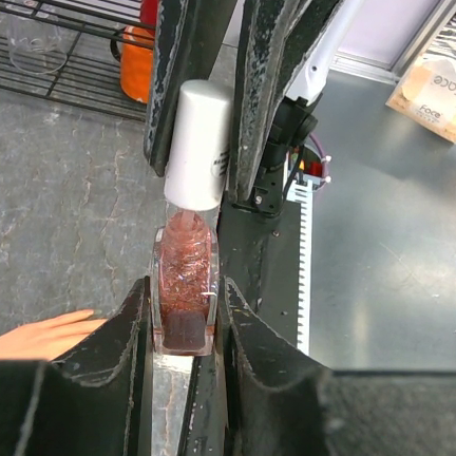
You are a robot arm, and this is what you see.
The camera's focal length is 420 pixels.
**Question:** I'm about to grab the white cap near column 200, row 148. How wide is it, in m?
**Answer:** 0.014 m

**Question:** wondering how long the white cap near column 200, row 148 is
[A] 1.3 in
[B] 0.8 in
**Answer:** A

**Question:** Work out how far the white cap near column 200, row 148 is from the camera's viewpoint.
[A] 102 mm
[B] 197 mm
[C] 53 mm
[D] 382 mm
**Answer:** A

